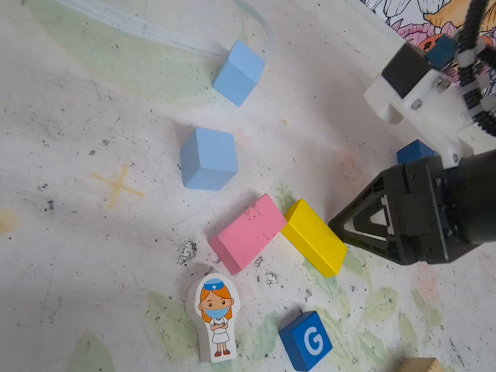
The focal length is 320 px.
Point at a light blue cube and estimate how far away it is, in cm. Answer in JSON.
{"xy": [235, 82], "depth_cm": 26.5}
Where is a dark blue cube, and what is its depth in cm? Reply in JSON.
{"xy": [304, 336], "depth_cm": 22.6}
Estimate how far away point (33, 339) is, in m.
0.157
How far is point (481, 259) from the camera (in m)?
0.445
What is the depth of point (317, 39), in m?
0.395
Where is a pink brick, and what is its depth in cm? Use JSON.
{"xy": [245, 238], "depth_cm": 22.5}
